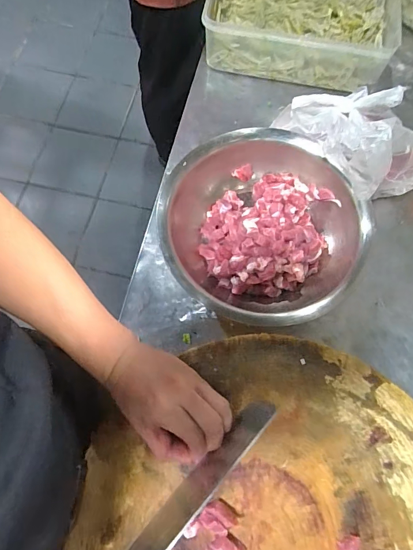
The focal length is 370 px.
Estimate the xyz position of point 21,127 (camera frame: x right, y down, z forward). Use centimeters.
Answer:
(-82.0, -65.4, 162.9)

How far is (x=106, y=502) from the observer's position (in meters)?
0.360

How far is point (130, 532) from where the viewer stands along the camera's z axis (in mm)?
358

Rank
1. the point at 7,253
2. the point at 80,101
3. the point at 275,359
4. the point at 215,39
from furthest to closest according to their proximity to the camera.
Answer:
1. the point at 80,101
2. the point at 215,39
3. the point at 275,359
4. the point at 7,253

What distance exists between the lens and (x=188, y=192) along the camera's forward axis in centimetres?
64.6

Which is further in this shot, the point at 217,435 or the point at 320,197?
the point at 320,197

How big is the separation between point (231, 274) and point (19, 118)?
1.536 meters

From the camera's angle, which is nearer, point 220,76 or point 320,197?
point 320,197

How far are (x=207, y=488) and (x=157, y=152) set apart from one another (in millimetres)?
1344

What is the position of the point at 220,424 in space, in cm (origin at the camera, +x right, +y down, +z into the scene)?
(1.2, 13.7, 33.8)

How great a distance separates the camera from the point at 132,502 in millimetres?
363

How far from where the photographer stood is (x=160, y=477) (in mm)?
370

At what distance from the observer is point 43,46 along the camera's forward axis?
1709 mm

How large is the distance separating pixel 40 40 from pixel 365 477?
2.076 m

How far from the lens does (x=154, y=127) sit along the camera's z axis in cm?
143.4

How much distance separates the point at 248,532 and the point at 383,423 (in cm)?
17.8

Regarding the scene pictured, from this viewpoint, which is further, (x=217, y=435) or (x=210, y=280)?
(x=210, y=280)

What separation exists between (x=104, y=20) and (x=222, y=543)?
74.61 inches

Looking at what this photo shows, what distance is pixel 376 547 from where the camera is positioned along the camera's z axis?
0.361 metres

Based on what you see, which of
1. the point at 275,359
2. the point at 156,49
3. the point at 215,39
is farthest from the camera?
the point at 156,49

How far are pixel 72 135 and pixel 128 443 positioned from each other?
151.2cm

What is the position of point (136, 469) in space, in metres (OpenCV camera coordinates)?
(-0.070, 0.195, 0.370)

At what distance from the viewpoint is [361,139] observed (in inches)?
18.21
